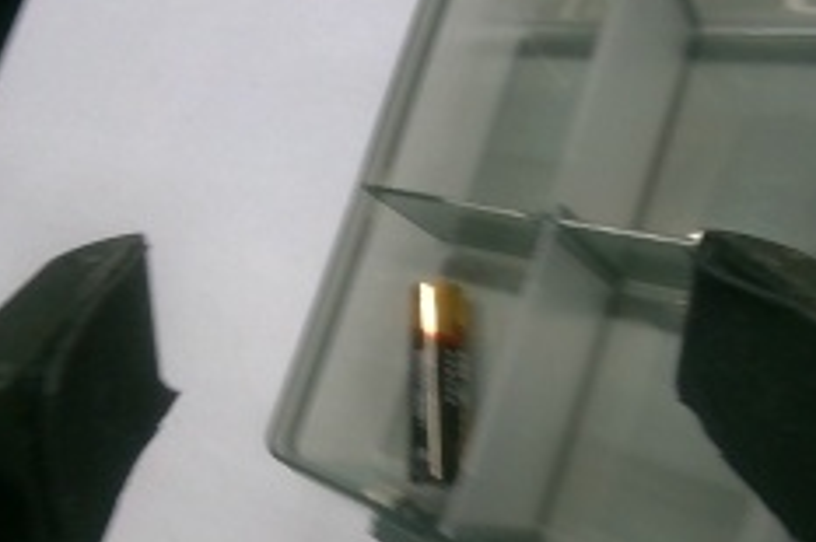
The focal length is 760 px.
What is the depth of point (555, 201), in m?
0.14
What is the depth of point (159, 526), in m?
0.24
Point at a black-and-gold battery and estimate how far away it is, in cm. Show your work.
Pixel: (439, 298)
Opposite edges: (439, 281), (439, 484)
Apparent span = 484 - 281 = 203 px
True span ≈ 4.9 cm
Distance from the camera = focal length * true span / apparent span = 760 * 4.9 / 203 = 18.3 cm
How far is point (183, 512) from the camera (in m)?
0.24
